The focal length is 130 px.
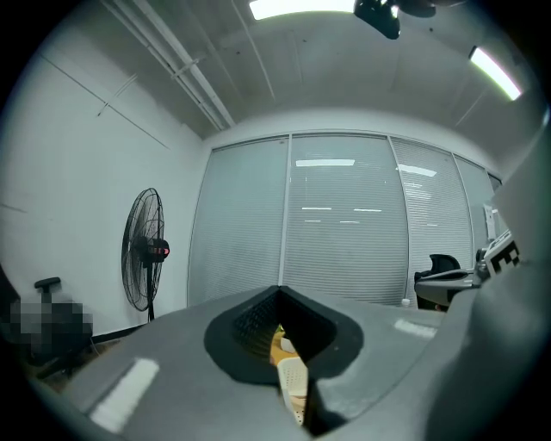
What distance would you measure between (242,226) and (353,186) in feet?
3.37

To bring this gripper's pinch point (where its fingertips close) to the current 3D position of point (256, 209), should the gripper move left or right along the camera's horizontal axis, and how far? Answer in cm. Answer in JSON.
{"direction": "left", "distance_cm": 18.4}

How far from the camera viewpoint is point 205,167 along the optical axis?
1413 mm

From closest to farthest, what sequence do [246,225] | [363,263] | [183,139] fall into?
[363,263], [246,225], [183,139]

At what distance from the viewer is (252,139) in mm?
1295

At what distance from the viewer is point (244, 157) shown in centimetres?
130.1

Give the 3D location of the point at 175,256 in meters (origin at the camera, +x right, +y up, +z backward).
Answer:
(-1.067, -0.359, -1.140)

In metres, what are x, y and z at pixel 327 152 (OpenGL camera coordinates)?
(0.475, 0.649, -1.085)

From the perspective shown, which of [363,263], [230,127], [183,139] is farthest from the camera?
[230,127]

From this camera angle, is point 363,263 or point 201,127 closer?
point 363,263

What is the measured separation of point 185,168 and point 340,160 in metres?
1.72

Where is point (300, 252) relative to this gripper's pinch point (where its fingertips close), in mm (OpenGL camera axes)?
(180, -186, -877)

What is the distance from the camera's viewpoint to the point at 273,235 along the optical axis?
1.06 metres

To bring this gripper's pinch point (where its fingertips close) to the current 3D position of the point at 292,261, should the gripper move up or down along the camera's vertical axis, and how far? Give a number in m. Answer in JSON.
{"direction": "down", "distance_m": 0.255}

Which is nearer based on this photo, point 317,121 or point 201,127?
point 317,121

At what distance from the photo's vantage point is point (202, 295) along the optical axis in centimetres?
112.2

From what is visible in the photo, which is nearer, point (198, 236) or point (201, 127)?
point (198, 236)

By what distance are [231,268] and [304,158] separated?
1.22m

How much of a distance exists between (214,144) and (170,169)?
64.8 centimetres

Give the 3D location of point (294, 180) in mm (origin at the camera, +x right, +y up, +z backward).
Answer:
(160, 370, -1110)

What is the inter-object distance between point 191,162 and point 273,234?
1421 mm

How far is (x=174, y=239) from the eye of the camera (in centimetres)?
115.6

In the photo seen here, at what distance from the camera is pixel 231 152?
1.37m

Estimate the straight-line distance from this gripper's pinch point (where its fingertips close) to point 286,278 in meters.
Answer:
0.95

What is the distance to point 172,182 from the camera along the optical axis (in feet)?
3.87

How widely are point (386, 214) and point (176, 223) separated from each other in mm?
2004

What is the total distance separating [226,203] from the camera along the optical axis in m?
1.24
